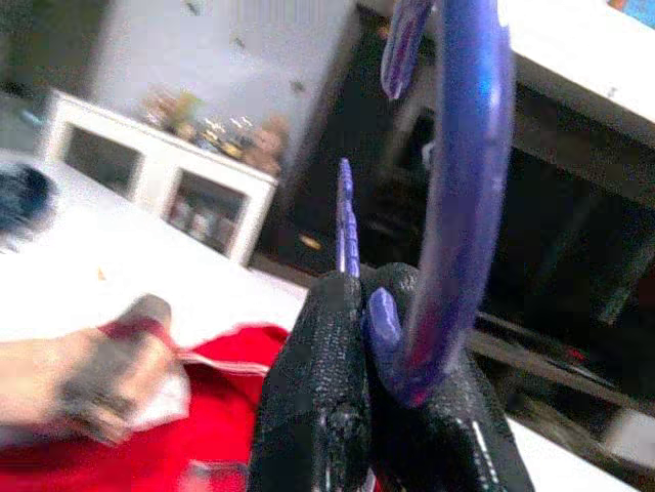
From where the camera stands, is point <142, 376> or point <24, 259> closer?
point <142, 376>
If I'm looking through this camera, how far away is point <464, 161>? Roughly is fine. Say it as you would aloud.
six centimetres
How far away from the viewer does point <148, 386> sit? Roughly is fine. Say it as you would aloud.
twenty-eight centimetres
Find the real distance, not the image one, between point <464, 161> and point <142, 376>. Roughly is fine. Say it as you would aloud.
twenty-eight centimetres
